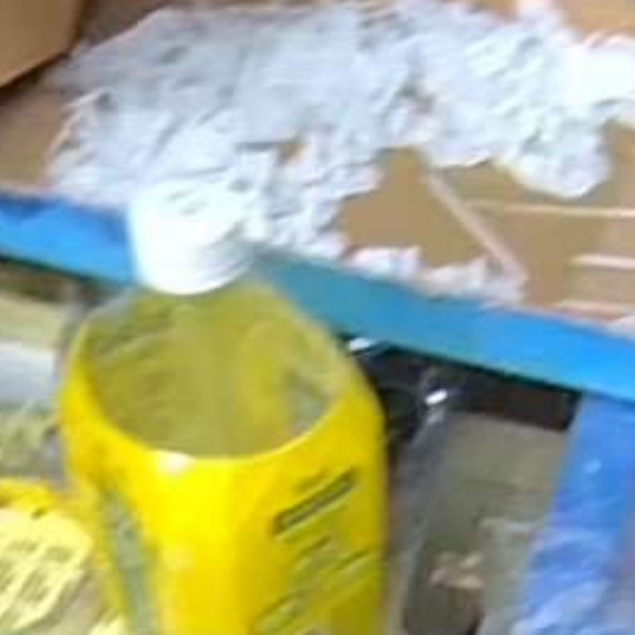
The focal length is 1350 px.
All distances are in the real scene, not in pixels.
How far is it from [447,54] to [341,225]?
0.111 m

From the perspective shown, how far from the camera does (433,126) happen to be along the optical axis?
1.790 feet

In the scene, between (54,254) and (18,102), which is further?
(18,102)

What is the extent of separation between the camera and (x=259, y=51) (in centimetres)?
56.7

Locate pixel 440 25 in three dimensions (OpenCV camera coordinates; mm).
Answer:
(52, -121, 577)

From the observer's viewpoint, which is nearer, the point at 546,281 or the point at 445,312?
the point at 445,312

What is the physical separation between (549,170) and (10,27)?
213 mm

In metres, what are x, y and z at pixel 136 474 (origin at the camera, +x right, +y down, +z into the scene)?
(-0.053, 0.046, 0.395)

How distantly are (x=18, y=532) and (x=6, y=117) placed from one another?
166mm

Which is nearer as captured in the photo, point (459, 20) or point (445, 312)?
point (445, 312)

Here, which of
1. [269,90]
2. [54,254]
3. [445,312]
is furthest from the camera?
[269,90]

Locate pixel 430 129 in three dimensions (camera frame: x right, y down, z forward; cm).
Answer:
(4.5, -7.4, 54.5)

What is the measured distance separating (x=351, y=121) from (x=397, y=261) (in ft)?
0.290

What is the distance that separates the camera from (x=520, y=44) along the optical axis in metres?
0.566

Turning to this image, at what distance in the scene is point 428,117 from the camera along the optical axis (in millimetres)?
548

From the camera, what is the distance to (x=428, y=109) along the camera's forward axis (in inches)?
21.79

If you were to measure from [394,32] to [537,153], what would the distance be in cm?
9.2

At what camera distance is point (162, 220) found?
370mm

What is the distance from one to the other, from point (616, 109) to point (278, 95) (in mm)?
137

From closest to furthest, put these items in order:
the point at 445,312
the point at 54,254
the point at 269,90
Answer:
the point at 445,312 < the point at 54,254 < the point at 269,90

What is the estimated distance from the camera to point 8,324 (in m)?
0.614

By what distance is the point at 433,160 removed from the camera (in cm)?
53.2

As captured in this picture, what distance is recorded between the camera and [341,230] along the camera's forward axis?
1.630ft
